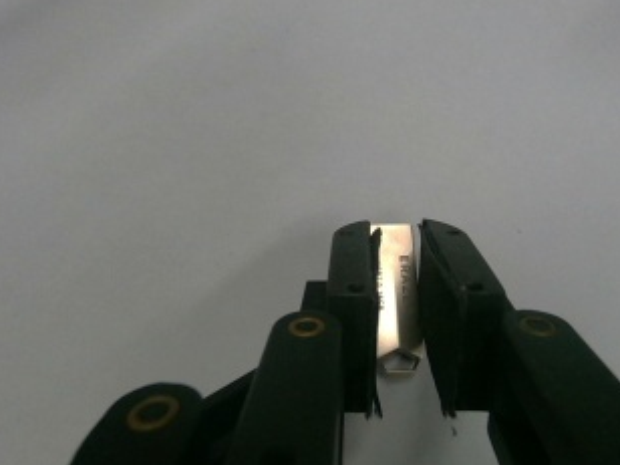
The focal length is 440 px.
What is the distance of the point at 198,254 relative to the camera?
114 mm

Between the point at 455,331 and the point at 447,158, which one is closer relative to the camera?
the point at 455,331

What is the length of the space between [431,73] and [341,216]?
5.8 cm

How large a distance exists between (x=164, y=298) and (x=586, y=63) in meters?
0.15

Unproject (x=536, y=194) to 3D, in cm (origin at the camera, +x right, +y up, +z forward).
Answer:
(6.6, 1.1, 12.2)

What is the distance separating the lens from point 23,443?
0.10 meters

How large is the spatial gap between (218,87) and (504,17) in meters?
0.10

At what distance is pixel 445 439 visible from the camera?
0.326ft

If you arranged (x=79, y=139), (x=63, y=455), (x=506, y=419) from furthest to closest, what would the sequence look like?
1. (x=79, y=139)
2. (x=63, y=455)
3. (x=506, y=419)

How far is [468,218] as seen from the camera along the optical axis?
11.9cm

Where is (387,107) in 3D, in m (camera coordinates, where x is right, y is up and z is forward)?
(0.024, 0.038, 0.132)

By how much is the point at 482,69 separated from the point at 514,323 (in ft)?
0.33

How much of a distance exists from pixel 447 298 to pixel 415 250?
1.01 inches

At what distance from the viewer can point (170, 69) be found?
0.441 feet

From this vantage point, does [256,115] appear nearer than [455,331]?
No

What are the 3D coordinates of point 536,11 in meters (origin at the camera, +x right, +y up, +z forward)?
(0.080, 0.079, 0.148)

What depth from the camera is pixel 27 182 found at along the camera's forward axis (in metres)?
0.12

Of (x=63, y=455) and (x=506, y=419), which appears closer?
(x=506, y=419)

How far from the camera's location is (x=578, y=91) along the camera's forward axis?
0.445 ft

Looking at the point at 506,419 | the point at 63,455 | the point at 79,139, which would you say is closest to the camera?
the point at 506,419

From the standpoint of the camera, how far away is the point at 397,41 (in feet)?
0.46

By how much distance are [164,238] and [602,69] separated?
150 millimetres

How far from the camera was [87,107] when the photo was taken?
0.424 feet
